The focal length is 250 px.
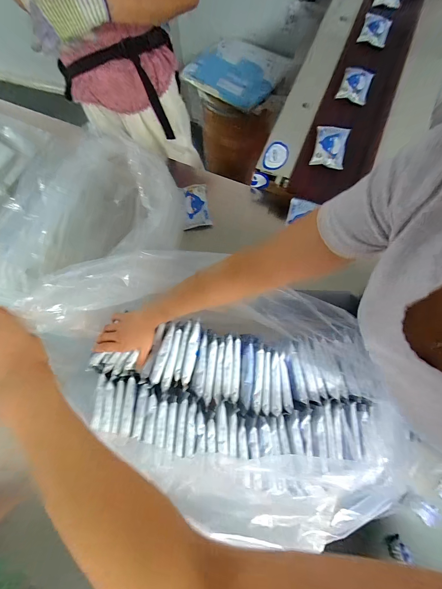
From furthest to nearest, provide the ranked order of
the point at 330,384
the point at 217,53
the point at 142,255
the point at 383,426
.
the point at 217,53
the point at 330,384
the point at 383,426
the point at 142,255

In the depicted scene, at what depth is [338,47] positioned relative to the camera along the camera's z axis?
3.189 ft

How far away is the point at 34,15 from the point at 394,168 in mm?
801

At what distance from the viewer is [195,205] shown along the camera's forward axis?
76.0cm

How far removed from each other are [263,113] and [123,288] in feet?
4.16

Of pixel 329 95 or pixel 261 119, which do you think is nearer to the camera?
pixel 329 95

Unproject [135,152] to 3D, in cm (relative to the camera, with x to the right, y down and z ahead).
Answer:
(-24.4, -40.6, 72.0)

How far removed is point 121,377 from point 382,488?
0.46 metres

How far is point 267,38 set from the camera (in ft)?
3.79

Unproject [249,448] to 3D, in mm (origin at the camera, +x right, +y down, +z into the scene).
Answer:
(53, 281, 462)

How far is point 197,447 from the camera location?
465 millimetres

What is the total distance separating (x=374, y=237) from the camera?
25.2cm

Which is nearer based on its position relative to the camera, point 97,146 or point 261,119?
point 97,146

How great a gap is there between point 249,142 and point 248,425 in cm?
128.8

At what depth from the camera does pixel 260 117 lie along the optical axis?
48.03 inches

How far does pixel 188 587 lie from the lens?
15.3cm

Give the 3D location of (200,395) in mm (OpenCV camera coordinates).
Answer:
(-39, 193, 482)

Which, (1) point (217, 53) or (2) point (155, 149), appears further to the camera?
(1) point (217, 53)

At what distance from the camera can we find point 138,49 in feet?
2.17

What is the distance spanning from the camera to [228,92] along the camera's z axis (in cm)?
117.9

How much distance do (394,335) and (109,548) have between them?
0.29 metres

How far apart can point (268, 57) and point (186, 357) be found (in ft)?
4.86

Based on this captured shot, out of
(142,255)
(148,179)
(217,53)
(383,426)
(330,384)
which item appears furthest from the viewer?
(217,53)
